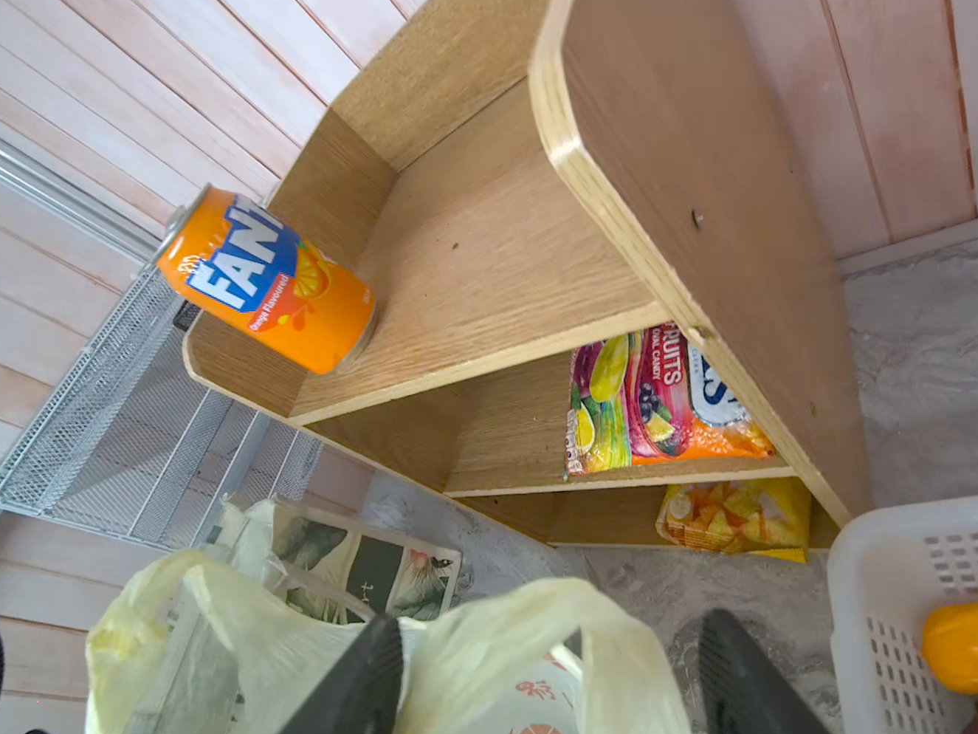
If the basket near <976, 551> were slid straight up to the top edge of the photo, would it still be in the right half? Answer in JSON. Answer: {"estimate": "yes"}
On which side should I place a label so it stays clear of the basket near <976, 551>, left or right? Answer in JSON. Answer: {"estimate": "left"}
